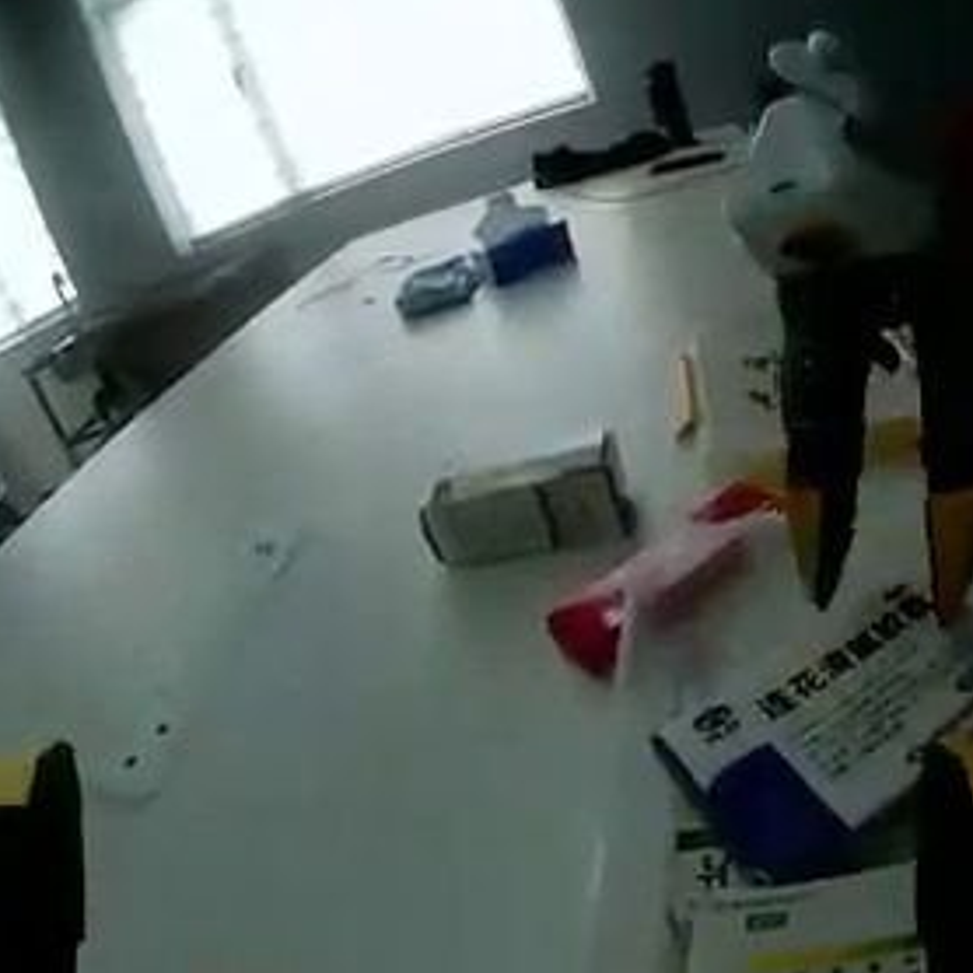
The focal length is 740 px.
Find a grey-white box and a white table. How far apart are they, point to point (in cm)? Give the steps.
Grey-white box: at (526, 509), depth ≈ 45.6 cm
White table: at (281, 712), depth ≈ 41.1 cm
Difference across the image ≈ 19.3 cm
Depth difference = 45.6 − 41.1 = 4.5 cm
Total distance = √(difference across the image² + depth difference²) = √(19.3² + 4.5²) = 19.8 cm
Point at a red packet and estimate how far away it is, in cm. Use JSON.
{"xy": [628, 589], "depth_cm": 37.7}
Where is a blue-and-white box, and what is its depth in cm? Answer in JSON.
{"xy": [841, 729], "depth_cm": 21.1}
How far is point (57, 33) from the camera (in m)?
2.451
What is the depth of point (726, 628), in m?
0.358
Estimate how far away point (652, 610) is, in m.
0.366
